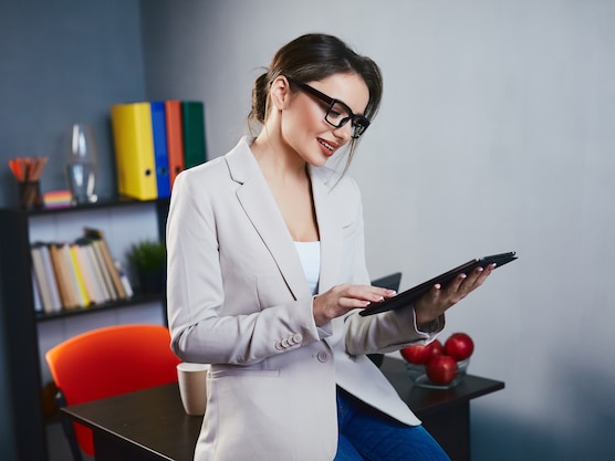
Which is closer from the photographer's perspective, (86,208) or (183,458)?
(183,458)

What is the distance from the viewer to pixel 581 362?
7.22ft

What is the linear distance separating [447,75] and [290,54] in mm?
924

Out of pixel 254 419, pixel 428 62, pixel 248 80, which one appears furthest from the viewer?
pixel 248 80

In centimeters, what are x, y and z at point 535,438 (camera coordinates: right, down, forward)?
(68, 62, 236)

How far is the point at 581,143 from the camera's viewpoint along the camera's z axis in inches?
84.3

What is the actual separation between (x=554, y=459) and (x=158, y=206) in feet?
7.39

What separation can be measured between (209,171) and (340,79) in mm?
336

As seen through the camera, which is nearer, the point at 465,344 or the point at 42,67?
the point at 465,344

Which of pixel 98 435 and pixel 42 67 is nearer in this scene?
pixel 98 435

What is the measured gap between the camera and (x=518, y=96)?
2.29m

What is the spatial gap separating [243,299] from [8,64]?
2.40 m

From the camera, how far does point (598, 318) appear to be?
2146 mm

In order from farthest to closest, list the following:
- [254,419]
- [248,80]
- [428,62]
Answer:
[248,80] → [428,62] → [254,419]

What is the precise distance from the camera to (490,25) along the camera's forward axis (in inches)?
92.3

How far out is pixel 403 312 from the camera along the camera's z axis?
1.70m

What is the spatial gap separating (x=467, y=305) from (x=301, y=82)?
1.13 m

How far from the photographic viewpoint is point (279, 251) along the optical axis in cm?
166

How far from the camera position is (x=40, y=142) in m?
3.66

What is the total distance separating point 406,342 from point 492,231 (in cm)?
79

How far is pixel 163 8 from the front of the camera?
3.76 metres

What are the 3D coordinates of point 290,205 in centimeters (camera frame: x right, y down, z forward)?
(-4, -6, 179)

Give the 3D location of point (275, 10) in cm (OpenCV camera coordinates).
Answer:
(-12, -87, 314)
